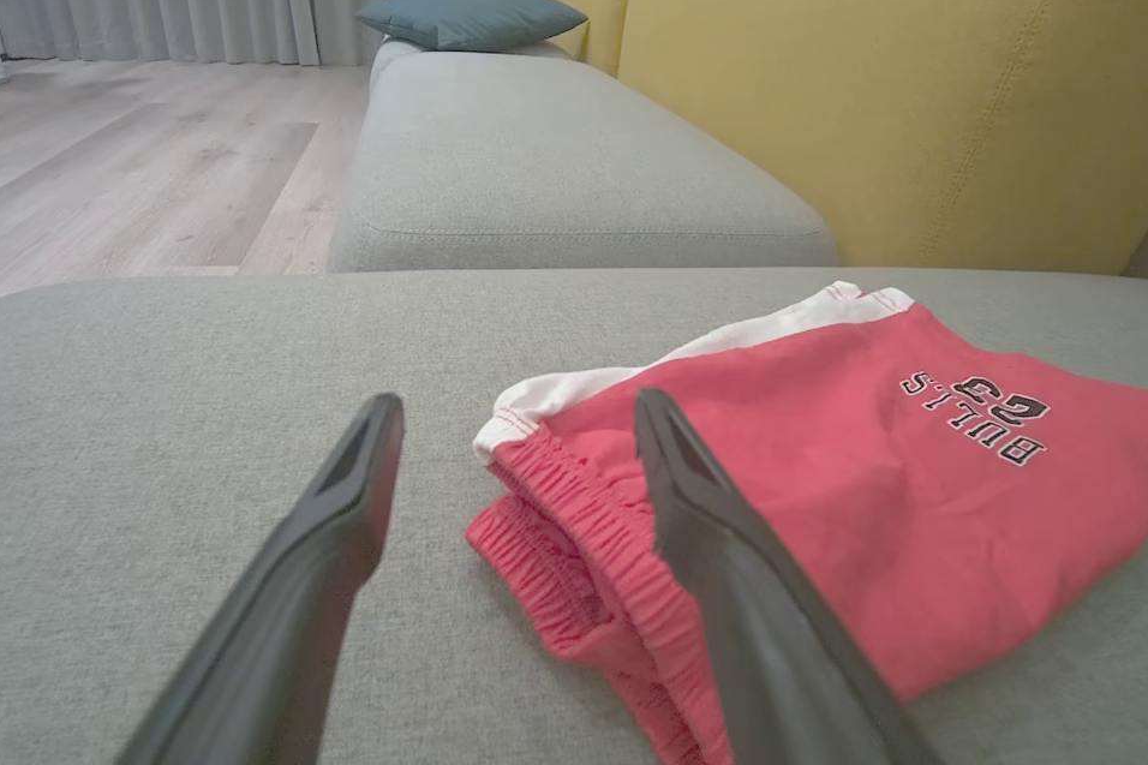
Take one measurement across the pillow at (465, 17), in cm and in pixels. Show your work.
Real size ≈ 65.0 cm
Edges: (358, 17), (586, 17)
Size in pixels = 586 - 358 = 228 px
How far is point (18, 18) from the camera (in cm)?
298.2
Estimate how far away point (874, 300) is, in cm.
33.4
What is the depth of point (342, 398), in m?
0.276
